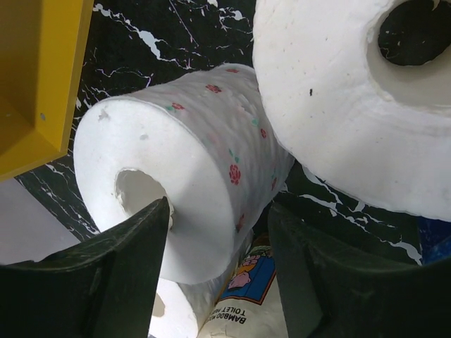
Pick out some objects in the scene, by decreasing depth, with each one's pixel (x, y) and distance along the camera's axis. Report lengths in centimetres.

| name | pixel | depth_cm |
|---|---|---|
| yellow box | [43, 42] | 28.6 |
| white toilet paper roll | [180, 310] | 20.3 |
| toilet paper package | [249, 305] | 18.6 |
| white toilet paper roll | [205, 141] | 11.3 |
| white toilet paper roll | [377, 131] | 8.8 |

